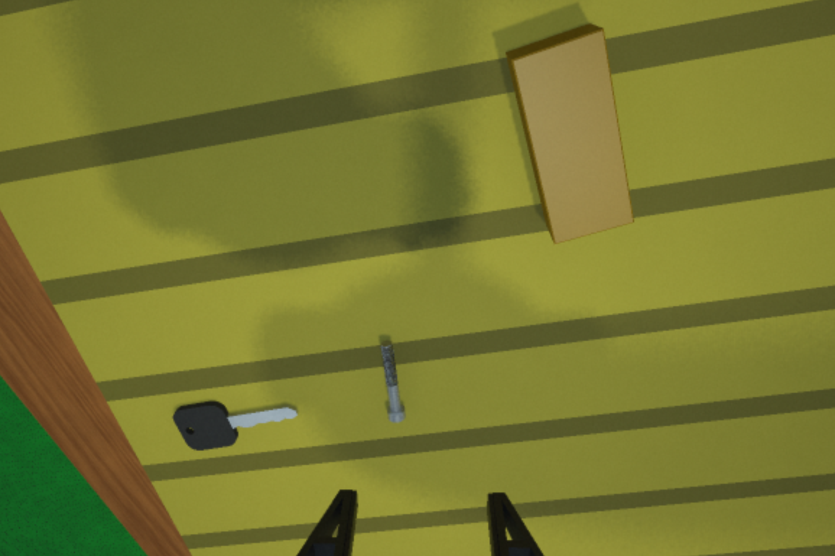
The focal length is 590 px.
The forward offset of the key from the gripper's fingertips along the gripper's axis is 3.7 inches.
Before approaching the block, the arm must first move 1.7 inches right and 2.7 inches up.
Laterally, the bolt lies away from the gripper tips by 0.5 inches left.
Seen from the wrist camera, the key is offset from the fingertips by 3.5 inches left.
Relative to where the gripper currently aims, the point at (x=728, y=195) lies 4.1 inches right and 1.7 inches up.
The remaining forward travel before the fingers are even with the bolt is 3.5 inches.
Relative to the jaws, the side-to-side position of the point at (x=569, y=383) is 2.4 inches right.
Relative to my fingers, the point at (x=600, y=379) is on my right.
